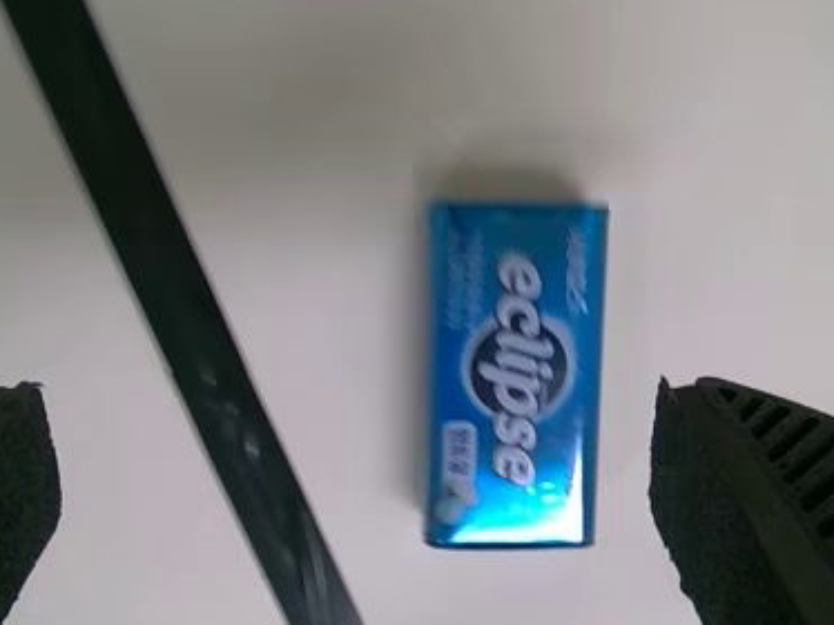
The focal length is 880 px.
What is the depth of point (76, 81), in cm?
19.9
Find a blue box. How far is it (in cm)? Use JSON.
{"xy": [518, 268], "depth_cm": 19.0}
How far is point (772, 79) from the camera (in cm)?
20.5
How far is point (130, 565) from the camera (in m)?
0.219
